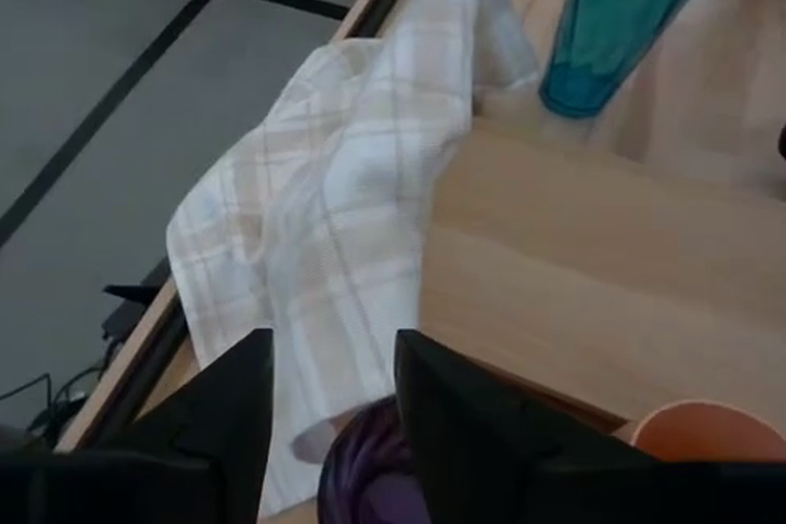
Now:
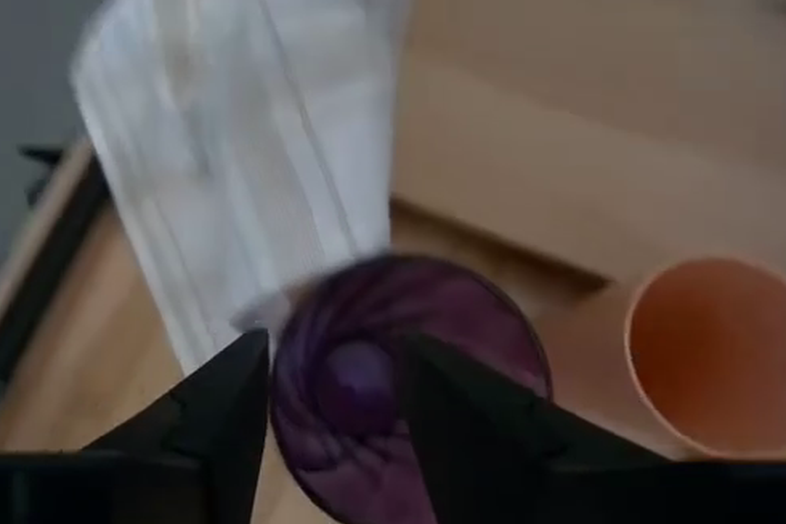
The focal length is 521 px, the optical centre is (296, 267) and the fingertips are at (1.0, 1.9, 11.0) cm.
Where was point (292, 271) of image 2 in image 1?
[339, 402]
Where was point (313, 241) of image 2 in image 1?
[355, 377]
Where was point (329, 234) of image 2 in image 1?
[368, 372]
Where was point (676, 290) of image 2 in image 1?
[672, 426]
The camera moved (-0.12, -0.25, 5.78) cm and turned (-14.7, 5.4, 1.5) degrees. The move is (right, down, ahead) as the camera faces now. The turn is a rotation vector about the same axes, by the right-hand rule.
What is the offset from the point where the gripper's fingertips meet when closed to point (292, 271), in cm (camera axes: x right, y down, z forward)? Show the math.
Match in image 1: (339, 402)
Lens distortion: small
With the camera's turn undone = (339, 402) rotated by (14.7, -5.4, -1.5) degrees = (291, 265)
Shift in y = 265 − 271 = -6 px, too small to triangulate
Depth ≈ 17.9 cm
Right of the camera = (x − centre x) × depth ÷ focal length = (292 − 296) × 17.9 ÷ 521 = -0.1 cm
Down from the camera = (y − centre y) × depth ÷ focal length = (271 − 267) × 17.9 ÷ 521 = 0.1 cm
From the fingertips = (right, down, depth) − fingertips = (-0.1, 0.1, 17.9) − (1.0, 1.9, 11.0) = (-1.1, -1.8, 6.9) cm
Between the fingers? no
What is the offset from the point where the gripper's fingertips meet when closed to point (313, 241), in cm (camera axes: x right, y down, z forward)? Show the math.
Match in image 1: (355, 377)
Lens distortion: small
With the camera's turn undone = (355, 377) rotated by (14.7, -5.4, -1.5) degrees = (306, 240)
Shift in x = 306 − 313 = -7 px, too small to triangulate
Depth ≈ 17.7 cm
Right of the camera = (x − centre x) × depth ÷ focal length = (313 − 296) × 17.7 ÷ 521 = 0.6 cm
Down from the camera = (y − centre y) × depth ÷ focal length = (241 − 267) × 17.7 ÷ 521 = -0.9 cm
From the fingertips = (right, down, depth) − fingertips = (0.6, -0.9, 17.7) − (1.0, 1.9, 11.0) = (-0.4, -2.8, 6.7) cm
Between the fingers? no
